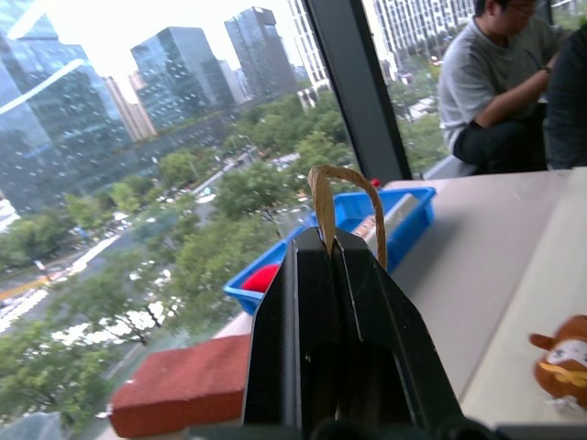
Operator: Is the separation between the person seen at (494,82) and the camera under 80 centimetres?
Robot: nope
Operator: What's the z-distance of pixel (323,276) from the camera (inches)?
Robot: around 2.8 inches
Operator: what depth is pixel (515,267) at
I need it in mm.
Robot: around 447 millimetres
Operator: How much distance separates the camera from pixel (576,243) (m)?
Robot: around 0.444 metres
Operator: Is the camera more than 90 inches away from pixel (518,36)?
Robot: nope
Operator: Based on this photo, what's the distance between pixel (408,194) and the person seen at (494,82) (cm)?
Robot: around 66.2 centimetres
